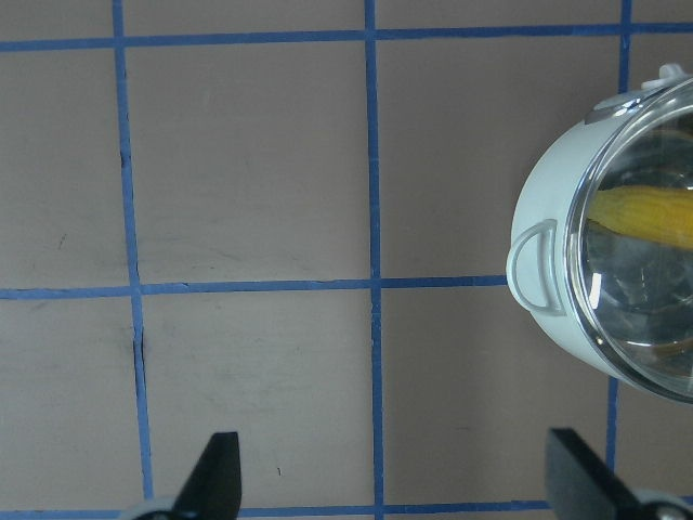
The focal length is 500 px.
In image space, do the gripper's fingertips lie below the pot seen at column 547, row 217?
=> Yes
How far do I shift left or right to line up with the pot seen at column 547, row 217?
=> Right 5.5 inches
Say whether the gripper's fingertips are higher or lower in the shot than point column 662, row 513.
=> Higher
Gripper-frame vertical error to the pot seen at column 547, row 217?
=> Up 2.7 inches
